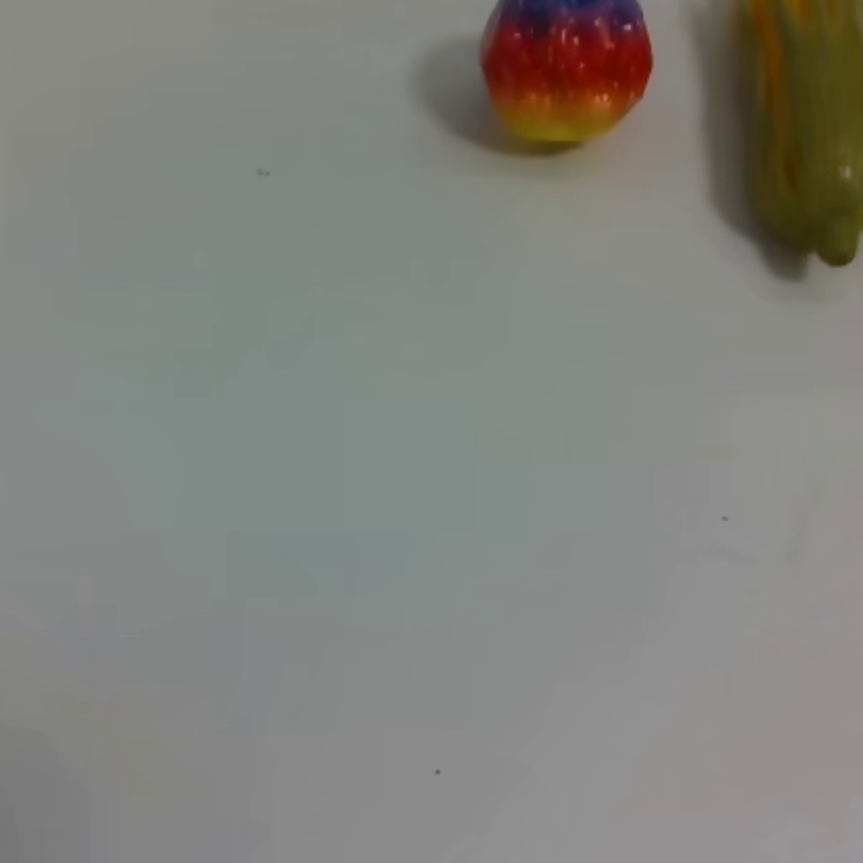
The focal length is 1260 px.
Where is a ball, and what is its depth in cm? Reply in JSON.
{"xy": [567, 59], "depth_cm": 49.0}
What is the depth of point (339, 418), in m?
0.433
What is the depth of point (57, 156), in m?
0.515
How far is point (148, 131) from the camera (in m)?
0.528
